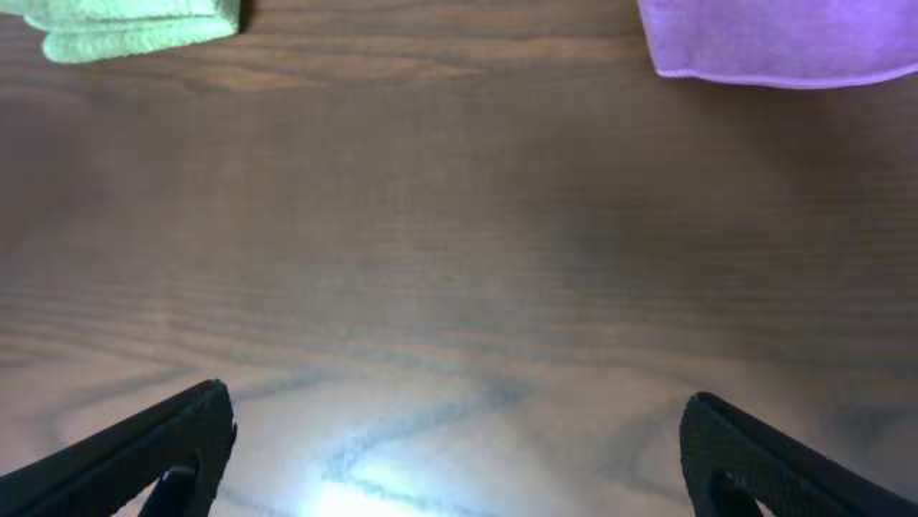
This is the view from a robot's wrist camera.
> How far ahead of the fingertips is the duller green cloth at pixel (101,29), measured along the gripper's pointing direction? Reply in plain English.
The approach depth from the fingertips to the duller green cloth at pixel (101,29) is about 28.1cm.
> How far in front of the end effector tip, along its axis, is the purple cloth at pixel (785,43)? Reply in plain English.
Along where the gripper points, the separation between its tips and the purple cloth at pixel (785,43) is 18.2cm.
> Please tell me if, in the camera image, the end effector must shift up or down to be aimed at the purple cloth at pixel (785,43). Reply in plain English.
For the fingers to point right at the purple cloth at pixel (785,43), the wrist-cam view says move up.
> How far should you strafe to line up with the duller green cloth at pixel (101,29)? Reply in plain English.
In the left-right direction, the duller green cloth at pixel (101,29) is displaced from the claw by 24.6cm left.
